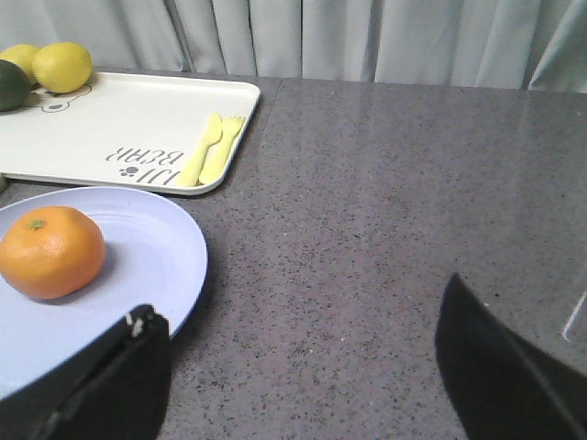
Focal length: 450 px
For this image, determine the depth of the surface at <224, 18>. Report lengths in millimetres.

662mm.

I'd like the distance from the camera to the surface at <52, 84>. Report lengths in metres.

0.621m.

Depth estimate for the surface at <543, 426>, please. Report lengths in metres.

0.069m.

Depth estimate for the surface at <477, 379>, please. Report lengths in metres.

0.093m.

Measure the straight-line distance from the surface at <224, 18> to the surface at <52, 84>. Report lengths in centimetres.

25.5cm.

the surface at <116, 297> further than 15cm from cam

Yes.

